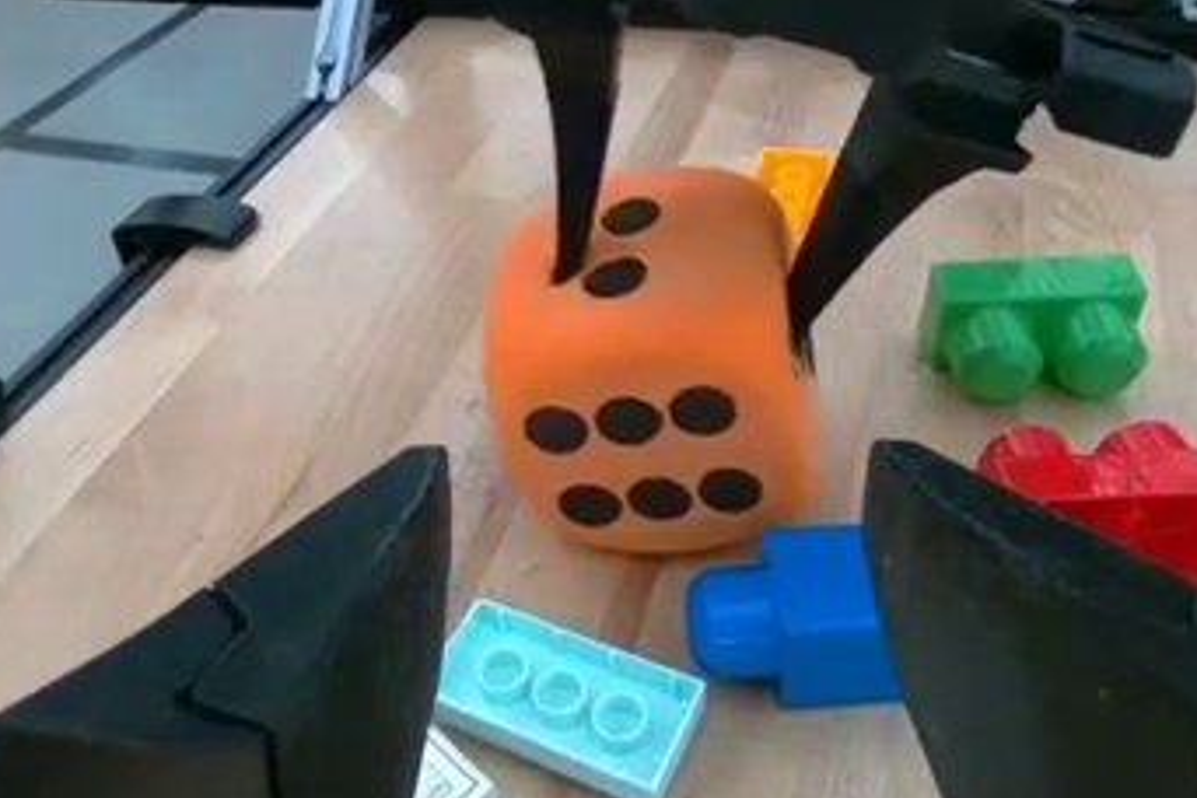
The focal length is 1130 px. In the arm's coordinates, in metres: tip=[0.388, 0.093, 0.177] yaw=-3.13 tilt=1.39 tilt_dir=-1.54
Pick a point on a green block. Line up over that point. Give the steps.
Green block: pixel (1030, 323)
Spot straight below the gripper: below the picture
Error right in the picture ≈ 0.129 m
Error up in the picture ≈ 0.214 m
Picture right, in the arm's axes = (cos(yaw), sin(yaw)) = (cos(-3.13), sin(-3.13)) = (-1.000, -0.012)
Picture up, in the arm's axes = (-sin(yaw), cos(yaw)) = (0.012, -1.000)
Move = error right · picture right + error up · picture up = 0.129 · (-1.000, -0.012) + 0.214 · (0.012, -1.000) = (-0.126, -0.216) m
New position = tip + move = (0.388, 0.093) + (-0.126, -0.216) = (0.262, -0.123) m
Length of the move = √((-0.126)² + (-0.216)²) = 0.250 m
Lined up before the move (within 0.02 m)? 0.250 ≥ 0.02, so no
